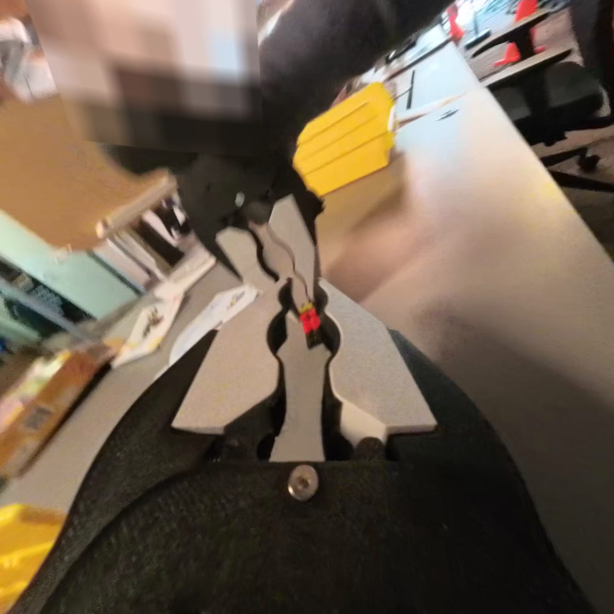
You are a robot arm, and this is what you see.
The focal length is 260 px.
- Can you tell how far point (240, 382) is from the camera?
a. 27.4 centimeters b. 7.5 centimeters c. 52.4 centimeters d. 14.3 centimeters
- b
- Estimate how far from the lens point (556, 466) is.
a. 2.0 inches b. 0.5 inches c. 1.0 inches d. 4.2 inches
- d
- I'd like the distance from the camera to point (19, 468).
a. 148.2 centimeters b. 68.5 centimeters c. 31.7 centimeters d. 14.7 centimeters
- c
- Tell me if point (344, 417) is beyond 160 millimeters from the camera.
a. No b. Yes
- a
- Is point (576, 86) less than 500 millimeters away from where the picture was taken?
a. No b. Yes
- a
